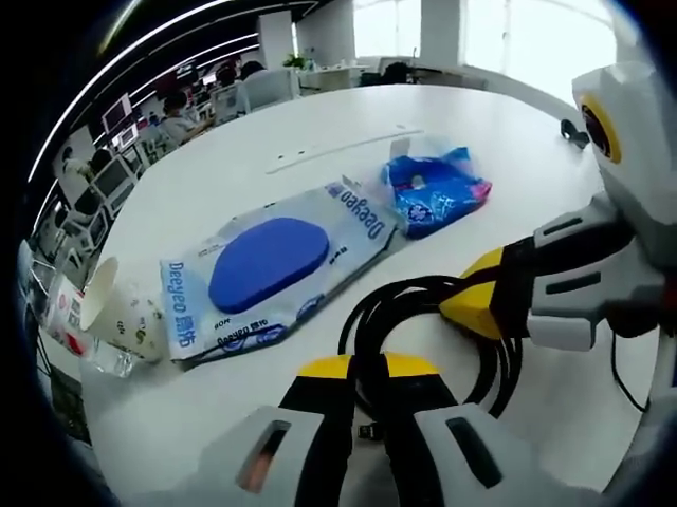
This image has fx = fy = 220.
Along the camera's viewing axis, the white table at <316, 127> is 39.6 centimetres out.
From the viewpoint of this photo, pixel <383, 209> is 17.9 centimetres away.
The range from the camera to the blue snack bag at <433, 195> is 20.4 centimetres.
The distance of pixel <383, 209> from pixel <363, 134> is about 24.9 centimetres.
